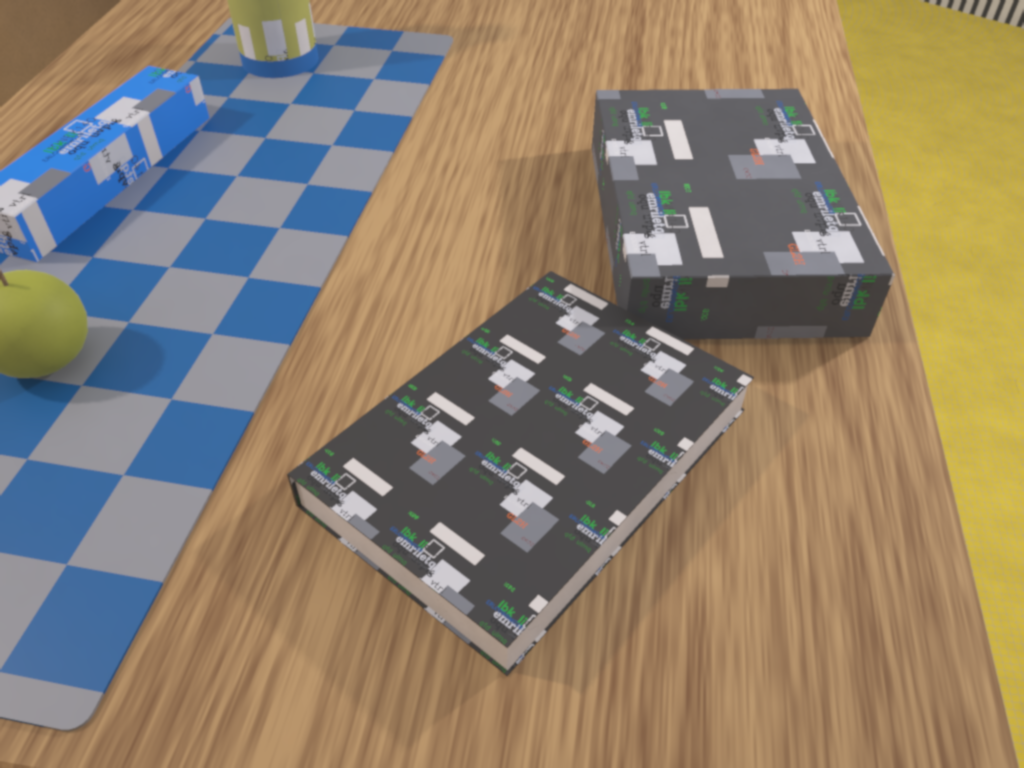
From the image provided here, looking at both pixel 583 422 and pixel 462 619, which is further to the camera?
pixel 583 422

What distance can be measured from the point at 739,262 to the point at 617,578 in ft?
0.649

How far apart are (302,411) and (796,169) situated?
0.344 m

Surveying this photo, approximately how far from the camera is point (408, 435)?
43.2 centimetres

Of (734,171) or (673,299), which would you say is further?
(734,171)

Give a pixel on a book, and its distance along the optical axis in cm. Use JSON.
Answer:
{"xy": [521, 461], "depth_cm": 42.1}

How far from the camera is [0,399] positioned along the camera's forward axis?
1.576ft

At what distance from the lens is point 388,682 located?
1.216 feet

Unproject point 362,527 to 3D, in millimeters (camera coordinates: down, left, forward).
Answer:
(65, 67, 394)

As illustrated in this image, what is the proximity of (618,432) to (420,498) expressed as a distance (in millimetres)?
104

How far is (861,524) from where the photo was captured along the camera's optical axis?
42.8cm

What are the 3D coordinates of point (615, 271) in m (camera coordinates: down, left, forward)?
(-0.070, -0.065, 0.545)

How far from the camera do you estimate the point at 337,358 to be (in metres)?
0.507

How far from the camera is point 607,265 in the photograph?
1.863ft

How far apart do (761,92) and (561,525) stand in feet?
1.292

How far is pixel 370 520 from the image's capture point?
1.301ft

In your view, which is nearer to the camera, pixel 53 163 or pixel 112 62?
pixel 53 163

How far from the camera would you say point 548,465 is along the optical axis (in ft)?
1.375
